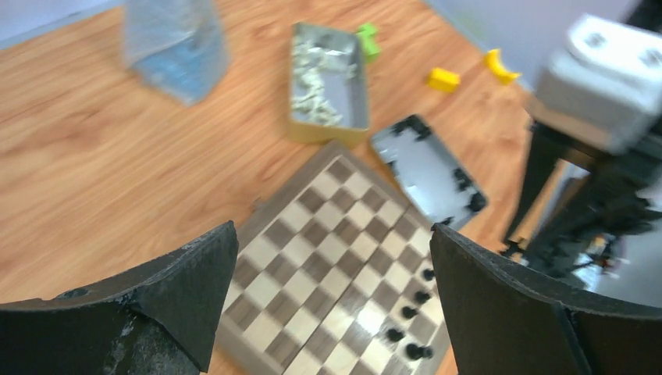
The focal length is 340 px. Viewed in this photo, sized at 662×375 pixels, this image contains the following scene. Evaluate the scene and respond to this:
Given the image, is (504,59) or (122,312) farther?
(504,59)

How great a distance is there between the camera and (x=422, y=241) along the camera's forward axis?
46.0 centimetres

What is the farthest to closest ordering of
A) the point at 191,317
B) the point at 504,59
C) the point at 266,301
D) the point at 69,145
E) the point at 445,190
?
the point at 504,59 > the point at 445,190 > the point at 69,145 > the point at 266,301 > the point at 191,317

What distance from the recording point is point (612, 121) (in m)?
0.130

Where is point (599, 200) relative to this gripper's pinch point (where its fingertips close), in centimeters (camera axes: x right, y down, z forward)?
(15.4, -1.2, 4.4)

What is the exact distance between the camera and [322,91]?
544mm

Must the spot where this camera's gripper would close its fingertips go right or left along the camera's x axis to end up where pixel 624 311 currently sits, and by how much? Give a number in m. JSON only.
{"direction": "right", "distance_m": 0.053}

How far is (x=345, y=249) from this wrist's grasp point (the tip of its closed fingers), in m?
0.279

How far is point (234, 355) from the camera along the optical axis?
34.4 centimetres

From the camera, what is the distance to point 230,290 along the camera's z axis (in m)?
0.367

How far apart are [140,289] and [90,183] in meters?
0.400

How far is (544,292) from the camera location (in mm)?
77

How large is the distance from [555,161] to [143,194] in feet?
1.372

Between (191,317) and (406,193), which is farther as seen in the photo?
(406,193)

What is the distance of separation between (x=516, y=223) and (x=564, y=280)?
38.4 cm

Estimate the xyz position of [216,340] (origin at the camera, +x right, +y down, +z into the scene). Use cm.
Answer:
(-12.4, 15.4, 34.5)

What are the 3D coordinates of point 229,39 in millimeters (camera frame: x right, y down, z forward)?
(-170, -240, 534)

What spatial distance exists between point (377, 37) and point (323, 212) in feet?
1.272

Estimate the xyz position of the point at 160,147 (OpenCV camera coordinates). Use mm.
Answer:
(-228, -56, 433)

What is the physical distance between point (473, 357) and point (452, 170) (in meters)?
0.484

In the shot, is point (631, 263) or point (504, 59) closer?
point (631, 263)

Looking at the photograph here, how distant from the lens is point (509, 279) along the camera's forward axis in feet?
0.286

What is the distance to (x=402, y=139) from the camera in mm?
553

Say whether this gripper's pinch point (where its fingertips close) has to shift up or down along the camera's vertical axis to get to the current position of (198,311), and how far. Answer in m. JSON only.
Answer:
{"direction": "down", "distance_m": 0.021}

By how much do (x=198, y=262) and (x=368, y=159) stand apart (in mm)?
428

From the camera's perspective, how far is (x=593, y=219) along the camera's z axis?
20.7 cm

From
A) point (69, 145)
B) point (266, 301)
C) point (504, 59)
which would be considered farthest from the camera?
point (504, 59)
